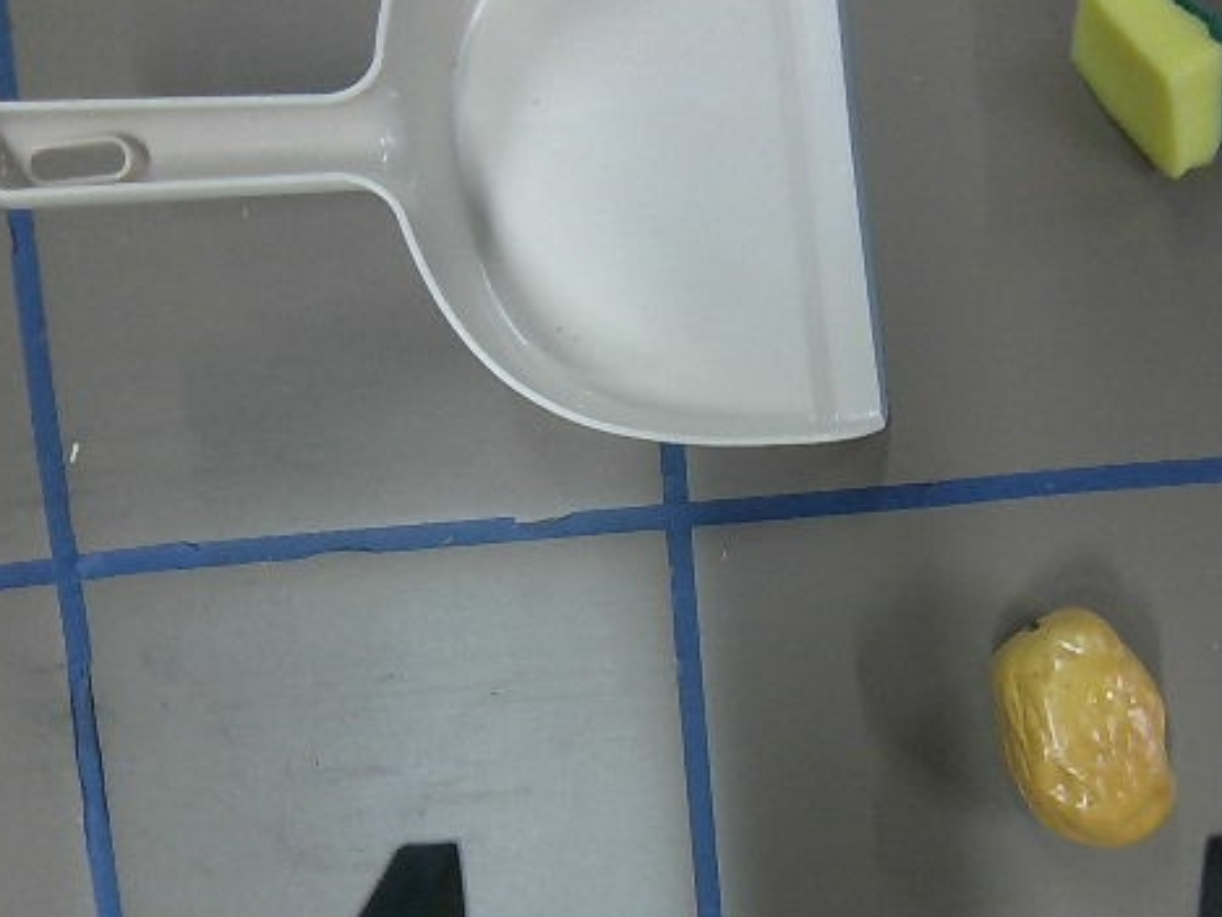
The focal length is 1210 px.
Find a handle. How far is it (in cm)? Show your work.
Position in the image: (298, 142)
Endpoints: (174, 100), (178, 199)
Span in the image = sqrt((178 - 174)**2 + (199 - 100)**2) = 99 px
Physical span ~ 3.1 cm
Distance from the camera = focal length * physical span / span in the image = 1210 * 3.1 / 99 = 37.9 cm
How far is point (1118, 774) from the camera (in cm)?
44.5
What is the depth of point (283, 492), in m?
0.48
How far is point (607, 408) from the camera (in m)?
0.42
